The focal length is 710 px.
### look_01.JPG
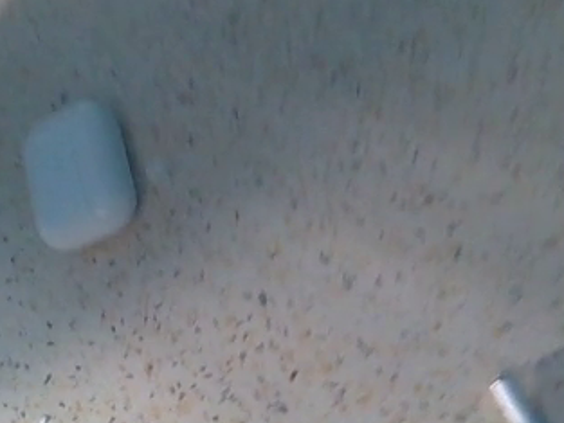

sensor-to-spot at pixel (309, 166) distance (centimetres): 26.3
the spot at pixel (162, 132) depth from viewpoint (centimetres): 28.9
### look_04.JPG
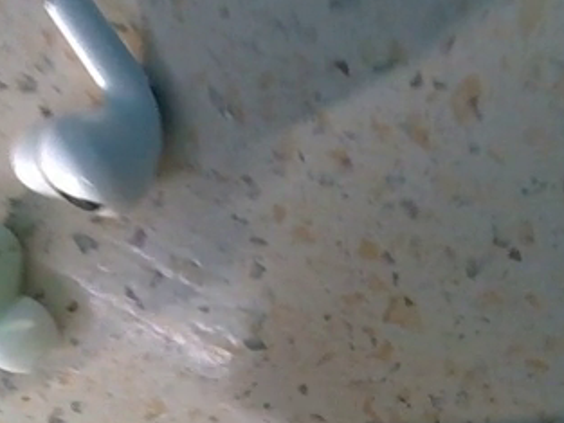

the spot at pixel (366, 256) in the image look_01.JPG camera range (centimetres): 24.6
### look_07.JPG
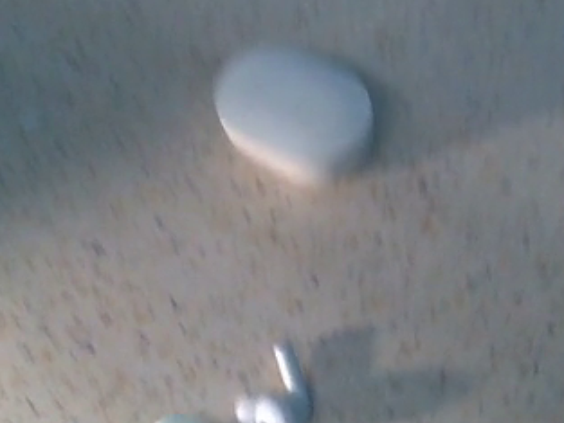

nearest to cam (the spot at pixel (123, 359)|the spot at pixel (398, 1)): spot at pixel (123, 359)
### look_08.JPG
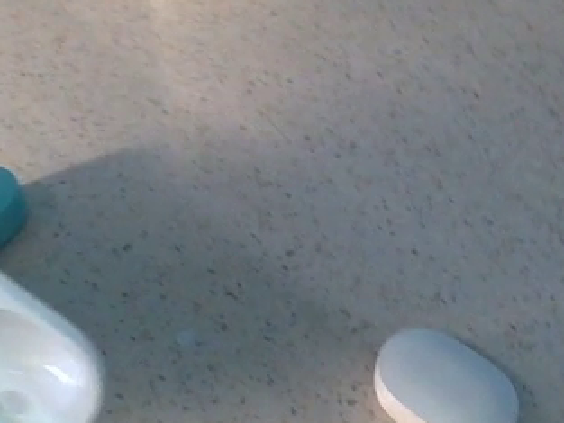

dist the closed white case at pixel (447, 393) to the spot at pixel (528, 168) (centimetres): 16.4
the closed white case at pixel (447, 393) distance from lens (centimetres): 28.7
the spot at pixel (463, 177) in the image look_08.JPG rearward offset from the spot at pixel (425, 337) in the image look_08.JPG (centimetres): 9.3
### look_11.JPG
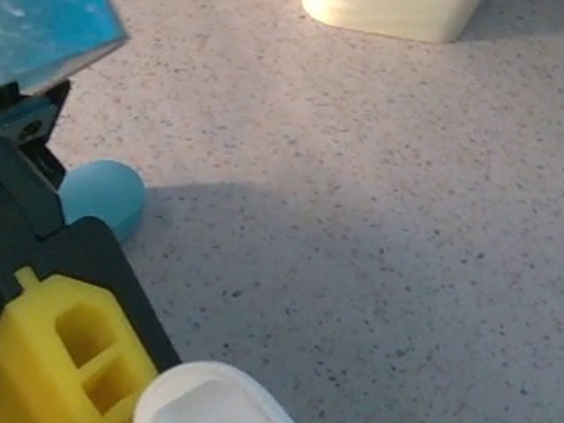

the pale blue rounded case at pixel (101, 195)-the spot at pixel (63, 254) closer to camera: spot at pixel (63, 254)
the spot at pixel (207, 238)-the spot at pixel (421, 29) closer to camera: spot at pixel (207, 238)
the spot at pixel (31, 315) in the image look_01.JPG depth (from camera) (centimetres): 28.6
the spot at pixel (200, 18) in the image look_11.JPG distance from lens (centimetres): 47.7
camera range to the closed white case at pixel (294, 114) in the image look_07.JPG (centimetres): 25.0
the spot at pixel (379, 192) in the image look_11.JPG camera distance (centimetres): 41.5
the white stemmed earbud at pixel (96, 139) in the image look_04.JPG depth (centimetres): 9.3
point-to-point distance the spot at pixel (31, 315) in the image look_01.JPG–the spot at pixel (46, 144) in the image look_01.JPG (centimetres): 7.2
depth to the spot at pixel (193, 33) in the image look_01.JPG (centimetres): 29.7
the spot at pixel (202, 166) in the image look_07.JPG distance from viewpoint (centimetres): 27.6
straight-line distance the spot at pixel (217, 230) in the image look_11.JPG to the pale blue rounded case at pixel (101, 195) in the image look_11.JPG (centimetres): 6.6
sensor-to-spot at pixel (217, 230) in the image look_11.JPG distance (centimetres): 37.2
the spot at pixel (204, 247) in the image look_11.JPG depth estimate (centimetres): 36.4
